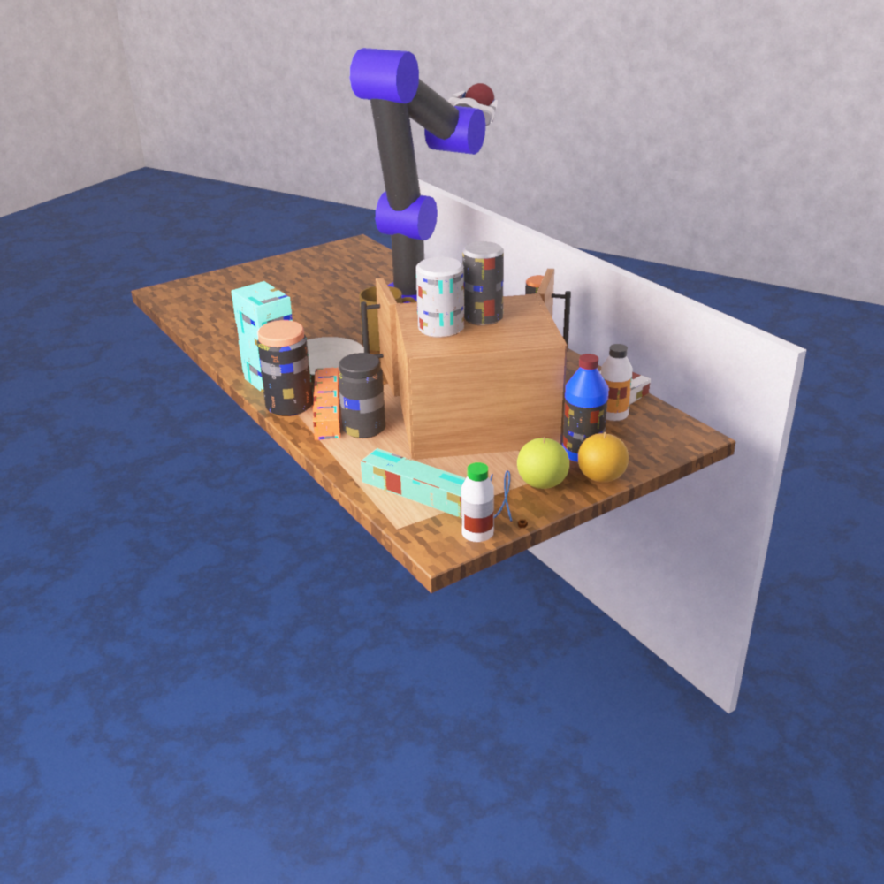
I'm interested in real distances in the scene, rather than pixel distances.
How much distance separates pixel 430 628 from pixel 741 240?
2.398 metres

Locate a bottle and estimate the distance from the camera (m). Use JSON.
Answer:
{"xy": [477, 503], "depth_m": 1.367}

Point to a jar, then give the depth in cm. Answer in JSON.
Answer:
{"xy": [361, 395], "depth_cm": 159.7}

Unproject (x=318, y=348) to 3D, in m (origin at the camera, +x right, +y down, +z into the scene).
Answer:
(-0.243, -0.184, 1.922)

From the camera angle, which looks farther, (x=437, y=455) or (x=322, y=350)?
(x=322, y=350)

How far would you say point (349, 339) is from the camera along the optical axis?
1.928m

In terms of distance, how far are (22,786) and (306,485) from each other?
1116mm

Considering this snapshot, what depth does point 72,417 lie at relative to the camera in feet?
10.299

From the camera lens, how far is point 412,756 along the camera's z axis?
6.433 feet

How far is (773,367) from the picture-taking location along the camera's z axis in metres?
1.647

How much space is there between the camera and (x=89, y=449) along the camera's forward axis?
2973 millimetres

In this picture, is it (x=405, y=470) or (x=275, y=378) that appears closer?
(x=405, y=470)

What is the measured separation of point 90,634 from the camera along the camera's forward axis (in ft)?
7.484

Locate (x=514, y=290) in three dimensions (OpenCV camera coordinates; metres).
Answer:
(0.165, -0.342, 2.204)

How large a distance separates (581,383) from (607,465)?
13.5 cm

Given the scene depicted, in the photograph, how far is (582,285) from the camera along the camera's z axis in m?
1.998

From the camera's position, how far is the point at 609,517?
2.174 metres

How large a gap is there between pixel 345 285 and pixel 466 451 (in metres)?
0.761

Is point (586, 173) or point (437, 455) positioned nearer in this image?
point (437, 455)
